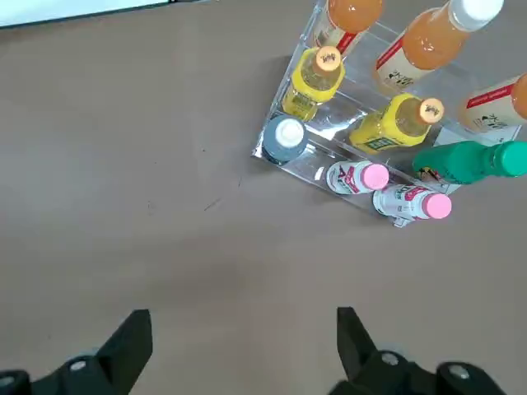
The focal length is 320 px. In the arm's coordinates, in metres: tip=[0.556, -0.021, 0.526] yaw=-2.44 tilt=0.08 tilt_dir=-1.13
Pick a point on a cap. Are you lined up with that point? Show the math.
Cap: at (473, 14)
Going straight down, the gripper lands at: (256, 213)
Gap right in the image ≈ 0.200 m
Gap up in the image ≈ 0.213 m
Image right, in the arm's axes = (cos(yaw), sin(yaw)) = (cos(-2.44), sin(-2.44)) = (-0.764, -0.645)
Image up, in the arm's axes = (-sin(yaw), cos(yaw)) = (0.645, -0.764)
Move = gap right * image right + gap up * image up = 0.200 * (-0.764, -0.645) + 0.213 * (0.645, -0.764) = (-0.015, -0.292) m
Target = tip + move = (0.556, -0.021) + (-0.015, -0.292) = (0.541, -0.313) m
Distance to move = sqrt((-0.015)^2 + (-0.292)^2) = 0.292 m
Lined up (within 0.02 m)? 0.292 >= 0.02, so no
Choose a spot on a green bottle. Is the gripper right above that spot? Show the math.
Green bottle: at (464, 162)
Going straight down, the gripper lands at: (256, 213)
Gap right in the image ≈ 0.299 m
Gap up in the image ≈ 0.092 m
Image right, in the arm's axes = (cos(yaw), sin(yaw)) = (cos(-2.44), sin(-2.44)) = (-0.764, -0.645)
Image up, in the arm's axes = (-sin(yaw), cos(yaw)) = (0.645, -0.764)
Move = gap right * image right + gap up * image up = 0.299 * (-0.764, -0.645) + 0.092 * (0.645, -0.764) = (-0.169, -0.263) m
Target = tip + move = (0.556, -0.021) + (-0.169, -0.263) = (0.387, -0.284) m
Distance to move = sqrt((-0.169)^2 + (-0.263)^2) = 0.313 m
Lined up (within 0.02 m)? 0.313 >= 0.02, so no
